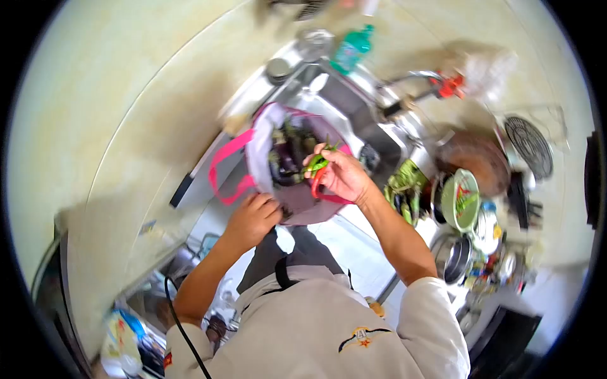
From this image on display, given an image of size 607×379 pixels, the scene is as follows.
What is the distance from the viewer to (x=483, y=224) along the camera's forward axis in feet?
2.147

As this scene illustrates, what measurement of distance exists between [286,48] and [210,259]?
0.770 meters

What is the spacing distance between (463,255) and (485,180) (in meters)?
0.481

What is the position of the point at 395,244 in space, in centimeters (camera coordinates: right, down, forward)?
(18.3, 13.2, 34.2)

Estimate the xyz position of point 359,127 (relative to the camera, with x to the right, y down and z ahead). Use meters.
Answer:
(0.274, -0.254, 0.907)

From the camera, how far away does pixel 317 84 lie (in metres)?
0.654

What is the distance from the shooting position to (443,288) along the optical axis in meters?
0.239

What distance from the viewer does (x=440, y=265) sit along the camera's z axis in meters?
0.678

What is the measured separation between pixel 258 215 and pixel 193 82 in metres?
0.327

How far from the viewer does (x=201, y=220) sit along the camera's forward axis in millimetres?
1265

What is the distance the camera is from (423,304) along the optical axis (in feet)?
0.690

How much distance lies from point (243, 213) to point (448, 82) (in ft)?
2.156

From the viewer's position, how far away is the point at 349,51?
0.580 metres

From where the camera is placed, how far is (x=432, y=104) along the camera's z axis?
1.917 ft

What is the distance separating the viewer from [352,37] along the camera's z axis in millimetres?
523

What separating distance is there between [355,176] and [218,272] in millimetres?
348

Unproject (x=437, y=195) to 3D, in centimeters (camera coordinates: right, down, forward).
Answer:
(59.9, 7.4, 72.1)
